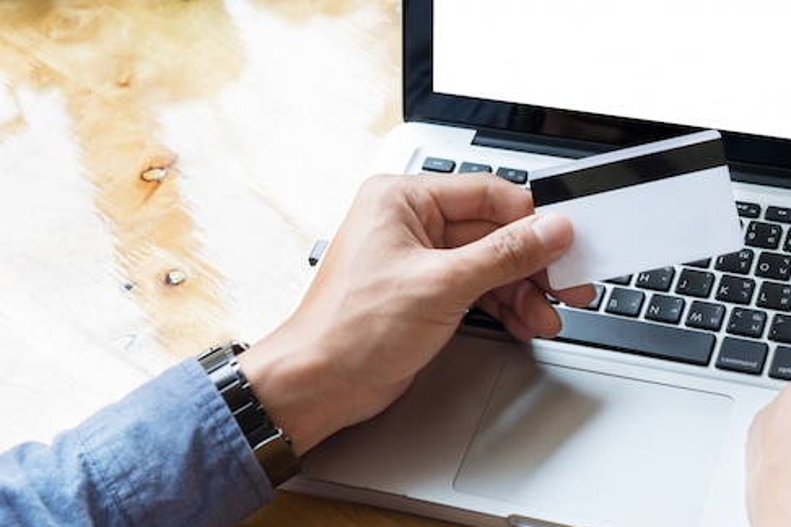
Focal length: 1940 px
The camera is separated from the laptop keyboard by 89.3 centimeters.
Looking through the camera, the wristwatch is about 84.3 centimeters away.
The real-world distance between the laptop keyboard at (770,290) and the wristwatch at (249,412) is approximately 24.5 centimeters.
In this photo, of the point at (104,18) and the white credit card at (642,209), the one closer to the camera is the white credit card at (642,209).
